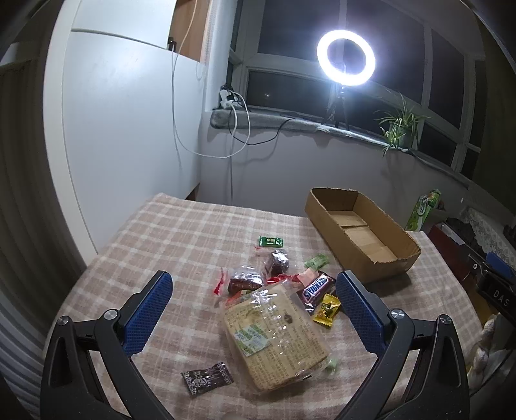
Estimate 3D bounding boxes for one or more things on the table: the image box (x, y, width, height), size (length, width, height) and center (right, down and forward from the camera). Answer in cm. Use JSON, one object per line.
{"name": "packaged flatbread", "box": [223, 280, 106, 112], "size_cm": [10.6, 8.4, 5.3], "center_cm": [1.5, 14.0, 17.8]}

